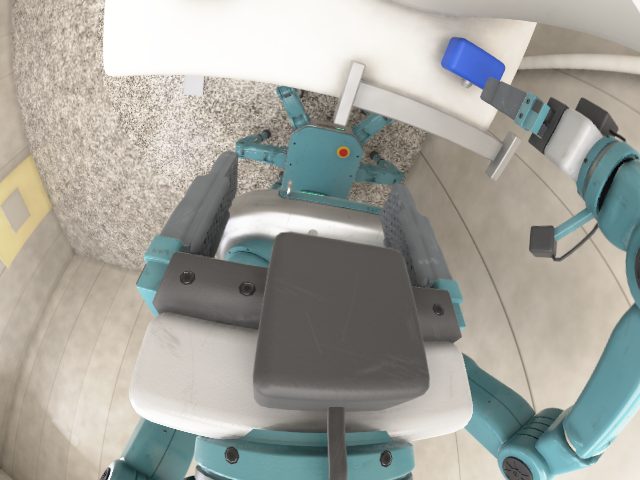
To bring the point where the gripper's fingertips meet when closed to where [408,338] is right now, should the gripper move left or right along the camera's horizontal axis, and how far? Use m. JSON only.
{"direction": "right", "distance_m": 0.020}

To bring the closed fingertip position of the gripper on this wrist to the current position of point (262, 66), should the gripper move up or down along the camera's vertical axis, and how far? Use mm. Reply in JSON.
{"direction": "up", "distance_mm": 196}

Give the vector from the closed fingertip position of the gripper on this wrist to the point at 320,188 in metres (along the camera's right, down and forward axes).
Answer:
(0.005, -0.176, 0.879)

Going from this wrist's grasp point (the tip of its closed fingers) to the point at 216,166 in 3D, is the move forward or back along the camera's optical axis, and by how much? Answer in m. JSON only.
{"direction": "back", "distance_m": 0.032}

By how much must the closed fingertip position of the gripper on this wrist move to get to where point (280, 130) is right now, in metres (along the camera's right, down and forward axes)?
(-0.180, -0.475, 0.957)

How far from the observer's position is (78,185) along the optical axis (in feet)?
4.076

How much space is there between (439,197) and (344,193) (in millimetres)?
395

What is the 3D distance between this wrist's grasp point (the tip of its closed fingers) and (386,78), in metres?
0.248

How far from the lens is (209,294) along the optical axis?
0.064m

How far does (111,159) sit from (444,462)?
7.016 feet

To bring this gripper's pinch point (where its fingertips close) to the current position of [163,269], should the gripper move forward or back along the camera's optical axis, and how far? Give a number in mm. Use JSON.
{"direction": "back", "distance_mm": 79}

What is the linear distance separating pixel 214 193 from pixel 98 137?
165.9 cm

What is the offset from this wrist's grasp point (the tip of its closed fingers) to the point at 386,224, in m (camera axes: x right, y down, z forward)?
(0.045, 0.024, 0.001)

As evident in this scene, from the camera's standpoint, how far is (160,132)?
1.070 metres

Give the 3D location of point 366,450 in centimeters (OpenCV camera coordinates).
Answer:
(1.0, 4.3, 4.0)

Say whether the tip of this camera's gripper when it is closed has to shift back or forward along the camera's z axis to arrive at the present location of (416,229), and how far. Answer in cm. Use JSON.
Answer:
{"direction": "back", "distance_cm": 3.2}

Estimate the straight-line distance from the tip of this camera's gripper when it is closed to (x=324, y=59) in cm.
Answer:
23.5

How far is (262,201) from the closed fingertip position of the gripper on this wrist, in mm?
318

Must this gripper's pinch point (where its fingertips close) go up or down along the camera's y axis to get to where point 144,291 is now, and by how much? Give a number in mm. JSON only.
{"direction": "down", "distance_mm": 51}

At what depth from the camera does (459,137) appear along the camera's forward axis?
0.333 meters
